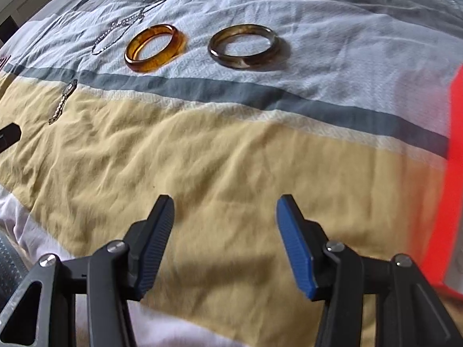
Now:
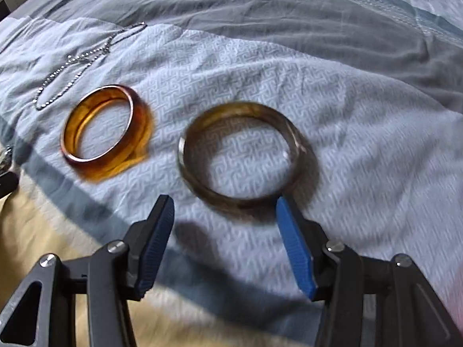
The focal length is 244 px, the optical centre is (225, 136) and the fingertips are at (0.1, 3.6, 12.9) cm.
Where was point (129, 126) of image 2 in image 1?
[171, 40]
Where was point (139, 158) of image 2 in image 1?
[180, 53]
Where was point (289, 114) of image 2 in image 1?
[263, 22]
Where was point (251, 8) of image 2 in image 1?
out of view
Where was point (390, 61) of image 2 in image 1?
out of view
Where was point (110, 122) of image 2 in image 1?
[158, 43]
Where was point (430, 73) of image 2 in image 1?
out of view
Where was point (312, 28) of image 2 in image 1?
out of view
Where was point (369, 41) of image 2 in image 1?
out of view
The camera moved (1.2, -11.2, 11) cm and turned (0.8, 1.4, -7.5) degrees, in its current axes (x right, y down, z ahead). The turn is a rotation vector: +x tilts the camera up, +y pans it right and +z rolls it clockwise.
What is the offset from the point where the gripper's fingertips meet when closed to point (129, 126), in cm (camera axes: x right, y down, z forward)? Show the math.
Same point in image 1: (171, 40)
Lens distortion: too large to triangulate
Depth by eye ~ 15.8 cm
Right of the camera ~ -6.6 cm
Down from the camera ~ -0.6 cm
From the fingertips = (right, down, depth) - fingertips = (-6.6, -0.6, 15.8) - (0.1, 3.6, 12.9) = (-6.7, -4.2, 2.9) cm
Would the fingertips close on that exact spot? no
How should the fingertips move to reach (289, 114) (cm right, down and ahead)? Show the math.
Same point in image 1: (263, 22)
Lens distortion: too large to triangulate
Depth by eye ~ 16.2 cm
Right of the camera ~ 4.4 cm
Down from the camera ~ -1.5 cm
From the fingertips = (right, down, depth) - fingertips = (4.4, -1.5, 16.2) - (0.1, 3.6, 12.9) = (4.3, -5.1, 3.3) cm
Would the fingertips close on that exact spot? no
